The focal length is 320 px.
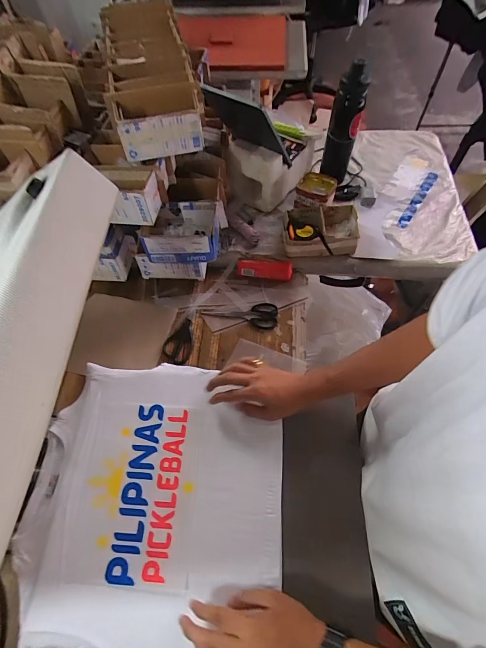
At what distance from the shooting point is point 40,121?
2.132ft

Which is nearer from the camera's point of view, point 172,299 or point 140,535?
point 140,535

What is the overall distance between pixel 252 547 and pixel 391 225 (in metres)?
0.825

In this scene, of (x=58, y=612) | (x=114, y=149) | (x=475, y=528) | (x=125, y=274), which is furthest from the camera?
(x=125, y=274)

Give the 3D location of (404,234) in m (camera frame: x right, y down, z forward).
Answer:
(0.421, -0.225, 0.875)

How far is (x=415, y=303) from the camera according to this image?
1.036 meters

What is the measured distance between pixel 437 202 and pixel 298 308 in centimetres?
52.7

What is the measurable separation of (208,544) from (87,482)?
0.207 m

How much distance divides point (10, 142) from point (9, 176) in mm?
66

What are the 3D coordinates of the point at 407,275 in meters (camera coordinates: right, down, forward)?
(0.419, -0.116, 0.846)

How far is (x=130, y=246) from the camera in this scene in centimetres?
81.5

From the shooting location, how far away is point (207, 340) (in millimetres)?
751

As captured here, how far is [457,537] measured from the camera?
0.860 feet

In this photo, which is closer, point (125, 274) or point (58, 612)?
point (58, 612)

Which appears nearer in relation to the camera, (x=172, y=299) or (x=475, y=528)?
(x=475, y=528)

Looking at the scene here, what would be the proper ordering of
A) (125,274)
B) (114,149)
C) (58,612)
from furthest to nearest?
(125,274), (114,149), (58,612)

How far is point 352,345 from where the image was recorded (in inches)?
42.99

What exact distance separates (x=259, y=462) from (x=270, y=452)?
0.074 ft

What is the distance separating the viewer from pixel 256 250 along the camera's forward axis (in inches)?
33.62

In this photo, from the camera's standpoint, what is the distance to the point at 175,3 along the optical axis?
1.567m

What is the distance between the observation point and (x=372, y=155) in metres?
1.086

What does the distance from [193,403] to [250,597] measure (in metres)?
0.278

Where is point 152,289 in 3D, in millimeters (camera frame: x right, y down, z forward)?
(-230, -80, 827)
